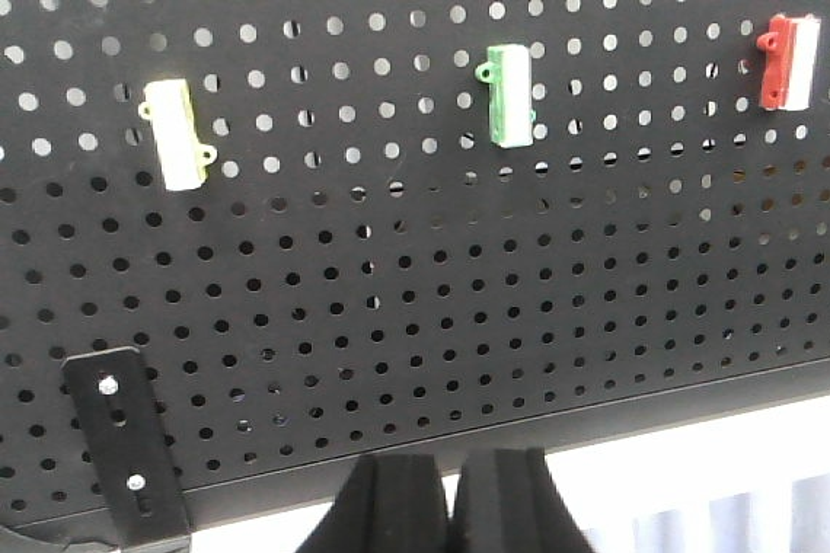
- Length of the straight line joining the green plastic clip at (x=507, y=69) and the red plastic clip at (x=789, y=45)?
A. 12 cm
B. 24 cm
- A. 12 cm
